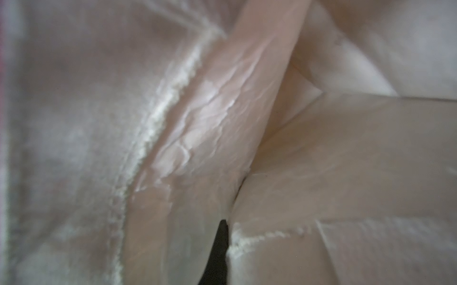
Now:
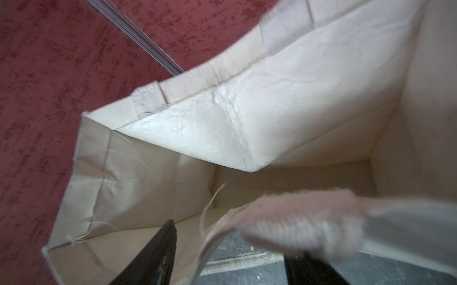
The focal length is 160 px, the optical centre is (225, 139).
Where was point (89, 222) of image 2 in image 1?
moved
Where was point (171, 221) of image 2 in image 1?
moved
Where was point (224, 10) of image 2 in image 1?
out of view
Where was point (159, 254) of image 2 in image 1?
on the gripper
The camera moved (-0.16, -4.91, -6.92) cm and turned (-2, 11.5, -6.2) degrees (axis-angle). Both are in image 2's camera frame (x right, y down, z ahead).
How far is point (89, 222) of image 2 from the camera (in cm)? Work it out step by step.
Same point in image 1: it moved, so can't triangulate
Depth by eye ≈ 18.4 cm
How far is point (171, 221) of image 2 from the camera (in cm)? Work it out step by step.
Same point in image 1: it moved, so can't triangulate
Depth by eye ≈ 9.8 cm
